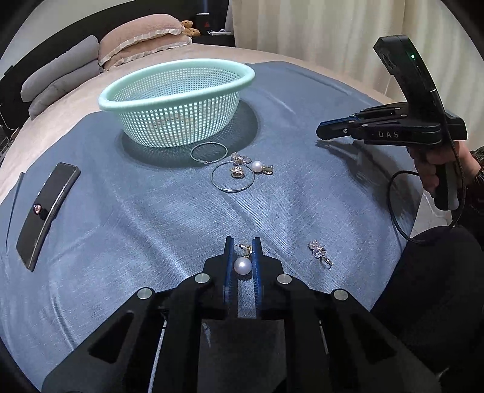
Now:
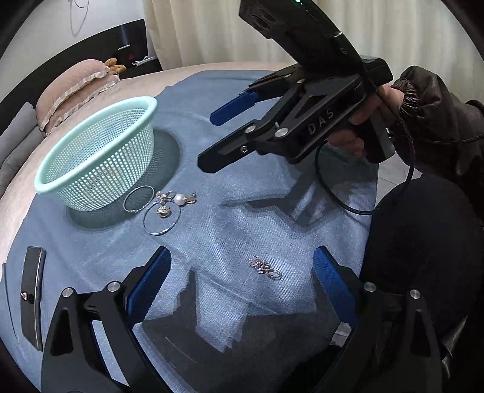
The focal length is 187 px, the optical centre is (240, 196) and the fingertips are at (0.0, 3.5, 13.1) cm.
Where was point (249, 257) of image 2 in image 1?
[311, 240]
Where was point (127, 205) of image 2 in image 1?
[195, 154]
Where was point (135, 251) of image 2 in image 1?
[196, 199]
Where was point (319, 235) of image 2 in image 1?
[368, 242]
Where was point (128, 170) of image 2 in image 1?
[203, 123]
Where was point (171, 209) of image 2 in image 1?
[245, 172]
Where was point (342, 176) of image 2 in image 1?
[396, 200]
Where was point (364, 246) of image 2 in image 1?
[394, 265]
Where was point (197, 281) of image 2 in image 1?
[259, 247]
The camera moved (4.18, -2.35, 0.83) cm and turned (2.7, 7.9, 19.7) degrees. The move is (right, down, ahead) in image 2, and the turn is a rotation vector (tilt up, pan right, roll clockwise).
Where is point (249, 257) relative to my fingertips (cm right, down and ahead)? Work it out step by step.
Same point in image 1: (311, 240)
Lens distortion: too large to triangulate
Depth ≈ 14.2 cm
Right of the camera ≈ 0.7 cm
Down from the camera ≈ 4.9 cm
Offset = (right, down, depth) - fingertips = (0.7, 4.9, 14.2) - (0.0, 3.5, 13.1) = (0.7, 1.4, 1.1) cm
Between the fingers? maybe
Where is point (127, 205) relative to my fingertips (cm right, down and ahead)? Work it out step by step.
Same point in image 1: (195, 154)
Lens distortion: too large to triangulate
Depth ≈ 18.8 cm
Right of the camera ≈ -13.2 cm
Down from the camera ≈ 1.1 cm
Offset = (right, down, depth) - fingertips = (-13.2, 1.1, 18.8) - (0.0, 3.5, 13.1) = (-13.2, -2.4, 5.7) cm
Between the fingers? no
